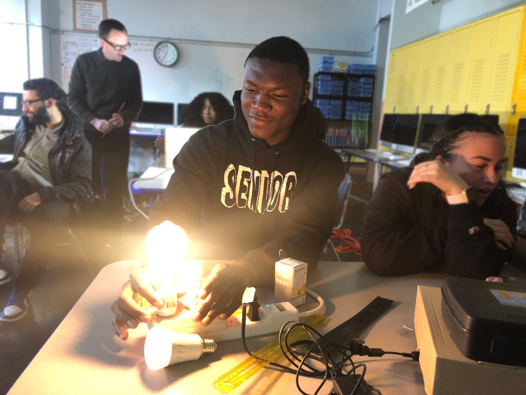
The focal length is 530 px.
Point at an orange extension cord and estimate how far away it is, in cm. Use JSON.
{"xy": [347, 242], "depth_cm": 361.9}
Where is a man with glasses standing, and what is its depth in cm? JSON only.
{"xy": [108, 117], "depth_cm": 354.6}
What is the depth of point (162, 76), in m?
5.305
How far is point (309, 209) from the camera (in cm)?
180.6
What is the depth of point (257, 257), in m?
1.646
